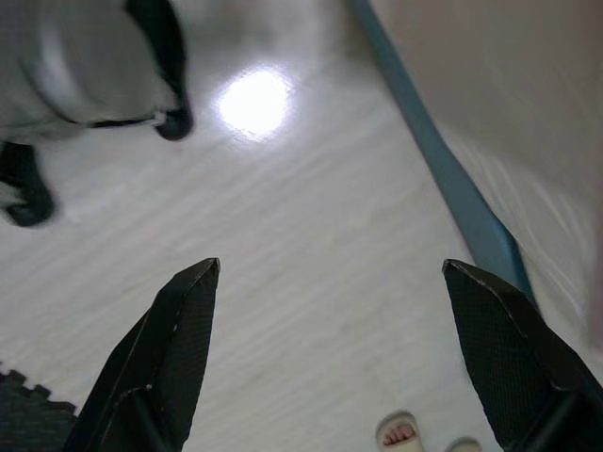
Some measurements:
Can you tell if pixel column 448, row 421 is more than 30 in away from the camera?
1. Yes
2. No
1
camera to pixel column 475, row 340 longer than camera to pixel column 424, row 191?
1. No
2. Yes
1
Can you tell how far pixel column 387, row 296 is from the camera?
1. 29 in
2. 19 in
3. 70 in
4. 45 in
1
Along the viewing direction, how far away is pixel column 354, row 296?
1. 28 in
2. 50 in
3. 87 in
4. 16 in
1
